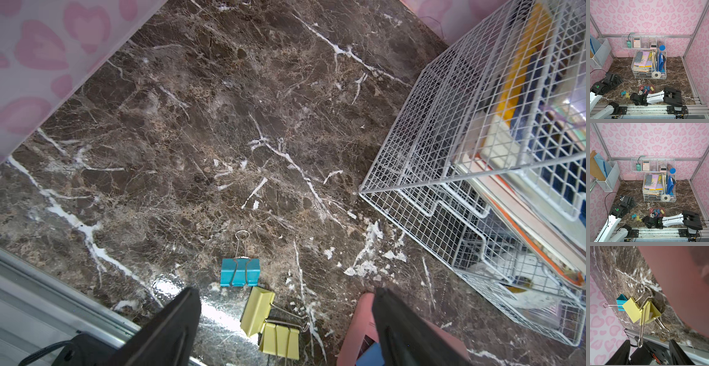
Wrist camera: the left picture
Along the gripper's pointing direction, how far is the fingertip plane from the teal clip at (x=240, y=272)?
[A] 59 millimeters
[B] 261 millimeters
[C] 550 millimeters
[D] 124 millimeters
[D] 124 millimeters
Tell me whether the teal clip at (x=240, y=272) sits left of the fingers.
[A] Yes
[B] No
[A] Yes
